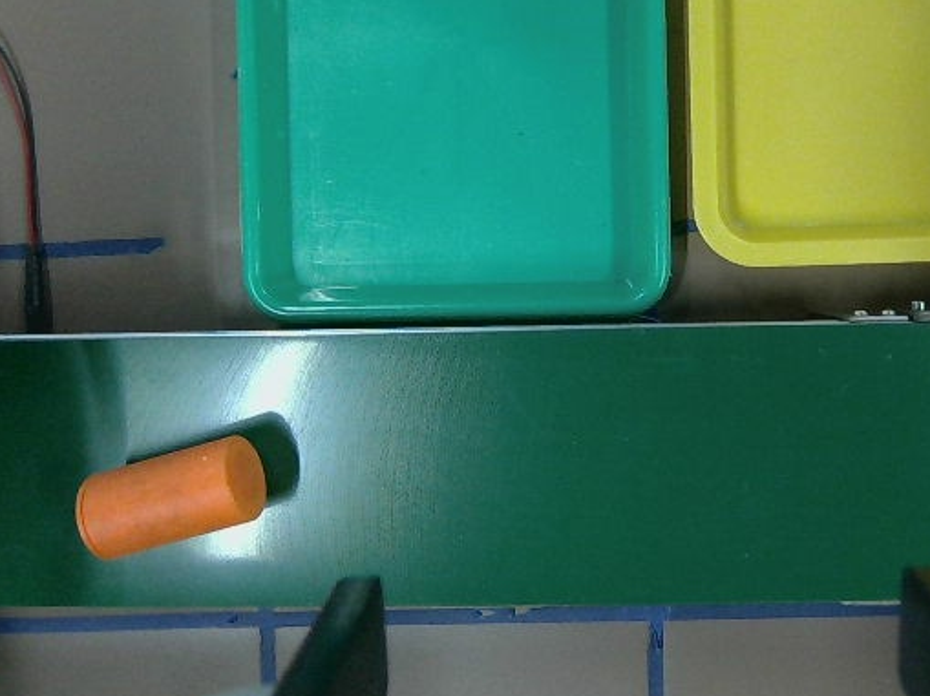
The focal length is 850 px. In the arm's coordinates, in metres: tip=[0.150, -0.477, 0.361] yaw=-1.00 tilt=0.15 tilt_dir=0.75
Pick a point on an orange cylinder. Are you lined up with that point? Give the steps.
Orange cylinder: pixel (187, 494)
Spot straight below the gripper: (614, 412)
Gap right in the picture ≈ -0.223 m
Gap up in the picture ≈ -0.035 m
Picture right, in the arm's axes = (cos(yaw), sin(yaw)) = (cos(-1.00), sin(-1.00)) = (0.540, -0.841)
Picture up, in the arm's axes = (-sin(yaw), cos(yaw)) = (0.841, 0.540)
Move = gap right × picture right + gap up × picture up = -0.223 × (0.540, -0.841) + (-0.035) × (0.841, 0.540) = (-0.150, 0.169) m
New position = tip + move = (0.150, -0.477) + (-0.150, 0.169) = (0.000, -0.308) m
Length of the move = √((-0.150)² + 0.169²) = 0.226 m
Lined up (within 0.02 m)? 0.226 ≥ 0.02, so no
